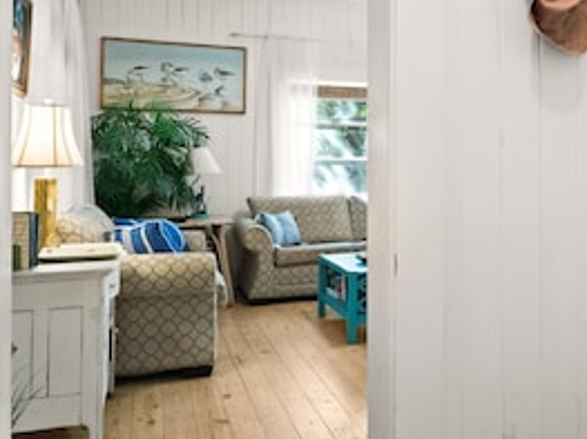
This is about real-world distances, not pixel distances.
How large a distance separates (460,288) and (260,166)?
14.7 ft

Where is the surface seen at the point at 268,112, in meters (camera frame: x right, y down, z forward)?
(-0.19, -0.98, 6.06)

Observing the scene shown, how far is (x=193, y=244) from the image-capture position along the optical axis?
5.25 meters

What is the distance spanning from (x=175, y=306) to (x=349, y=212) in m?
2.57

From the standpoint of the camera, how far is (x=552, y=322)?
1776 millimetres

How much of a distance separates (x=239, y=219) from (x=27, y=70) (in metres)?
2.37

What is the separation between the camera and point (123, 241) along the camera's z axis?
4.32 m

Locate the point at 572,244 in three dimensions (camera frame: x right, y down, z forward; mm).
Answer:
(794, 74, 1772)

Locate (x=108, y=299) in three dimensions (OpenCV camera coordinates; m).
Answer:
(-0.72, 0.31, 2.98)

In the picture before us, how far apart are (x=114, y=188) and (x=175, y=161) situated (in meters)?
0.48

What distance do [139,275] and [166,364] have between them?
1.63ft

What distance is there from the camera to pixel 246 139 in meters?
6.06

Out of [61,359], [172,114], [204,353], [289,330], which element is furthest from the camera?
[172,114]

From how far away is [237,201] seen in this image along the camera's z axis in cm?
609

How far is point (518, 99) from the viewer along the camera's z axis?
1.70 meters

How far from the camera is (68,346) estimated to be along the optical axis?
2.76 m

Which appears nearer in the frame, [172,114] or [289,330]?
[289,330]

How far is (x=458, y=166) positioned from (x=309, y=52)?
459 centimetres

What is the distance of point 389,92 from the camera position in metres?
1.64

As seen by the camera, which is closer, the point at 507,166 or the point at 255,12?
the point at 507,166

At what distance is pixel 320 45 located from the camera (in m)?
6.09

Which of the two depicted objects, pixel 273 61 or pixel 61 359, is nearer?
pixel 61 359

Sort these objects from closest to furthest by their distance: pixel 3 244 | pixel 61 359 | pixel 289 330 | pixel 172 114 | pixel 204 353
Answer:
pixel 3 244 < pixel 61 359 < pixel 204 353 < pixel 289 330 < pixel 172 114
